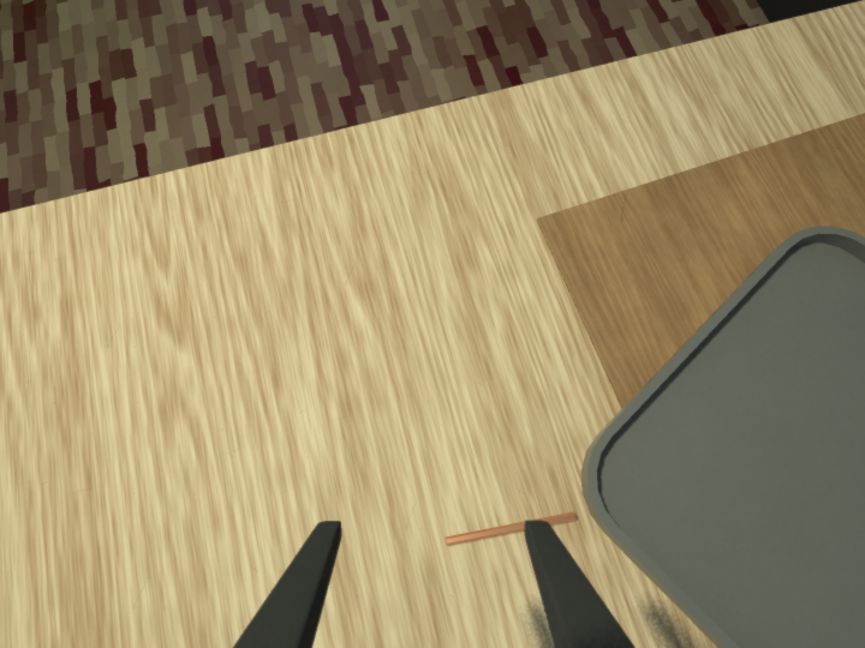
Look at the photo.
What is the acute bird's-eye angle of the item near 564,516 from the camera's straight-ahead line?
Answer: about 83 deg
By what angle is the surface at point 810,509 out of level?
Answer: about 0 deg
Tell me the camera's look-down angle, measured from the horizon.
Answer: about 71 deg
